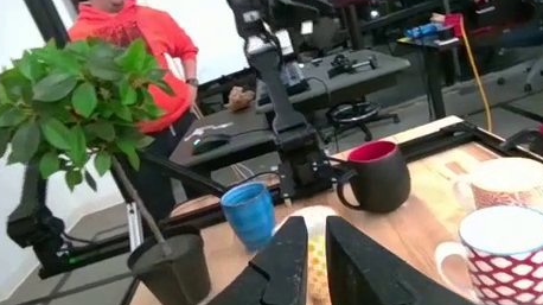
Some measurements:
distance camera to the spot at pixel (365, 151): 68.2 cm.
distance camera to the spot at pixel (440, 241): 54.7 cm.
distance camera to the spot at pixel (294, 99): 113.1 cm.
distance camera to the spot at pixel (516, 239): 35.6 cm.
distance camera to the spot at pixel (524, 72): 338.4 cm.
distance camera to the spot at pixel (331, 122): 348.9 cm.
